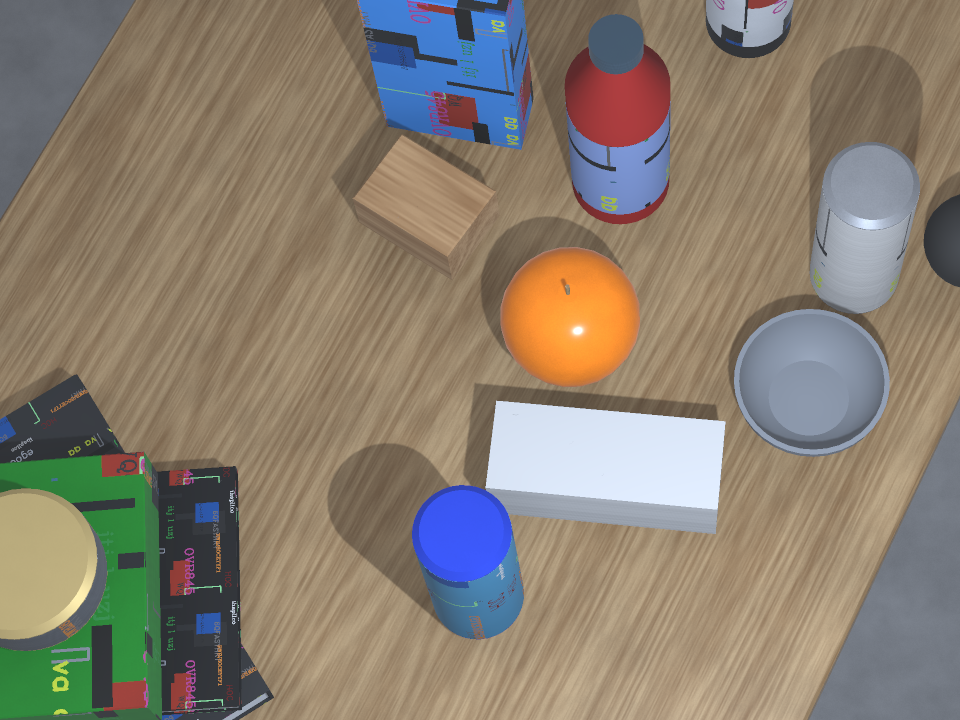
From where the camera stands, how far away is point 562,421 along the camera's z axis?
140.1cm

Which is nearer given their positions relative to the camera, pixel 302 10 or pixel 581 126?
pixel 581 126

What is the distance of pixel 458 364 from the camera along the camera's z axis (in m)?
1.470

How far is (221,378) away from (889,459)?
400 millimetres

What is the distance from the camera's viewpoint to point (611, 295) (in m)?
1.404

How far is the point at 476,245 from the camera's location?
149.2 cm

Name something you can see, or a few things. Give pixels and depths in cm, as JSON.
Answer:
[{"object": "bottle", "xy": [618, 123], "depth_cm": 137.0}, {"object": "can", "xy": [469, 561], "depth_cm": 128.8}]

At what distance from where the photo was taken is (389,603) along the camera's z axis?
4.663 feet

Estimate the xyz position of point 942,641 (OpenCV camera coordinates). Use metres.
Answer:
(0.384, 0.234, 2.040)

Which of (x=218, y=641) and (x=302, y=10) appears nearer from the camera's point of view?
(x=218, y=641)

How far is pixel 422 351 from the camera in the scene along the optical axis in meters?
1.474

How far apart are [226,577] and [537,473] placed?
0.615 ft

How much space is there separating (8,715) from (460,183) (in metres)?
0.408

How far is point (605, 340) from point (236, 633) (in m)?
0.268

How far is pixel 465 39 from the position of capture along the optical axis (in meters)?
1.391

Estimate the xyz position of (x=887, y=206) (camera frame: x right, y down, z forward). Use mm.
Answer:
(223, -84, 1341)

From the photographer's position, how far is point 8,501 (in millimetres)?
1344

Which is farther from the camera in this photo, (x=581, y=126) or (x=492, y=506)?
(x=581, y=126)
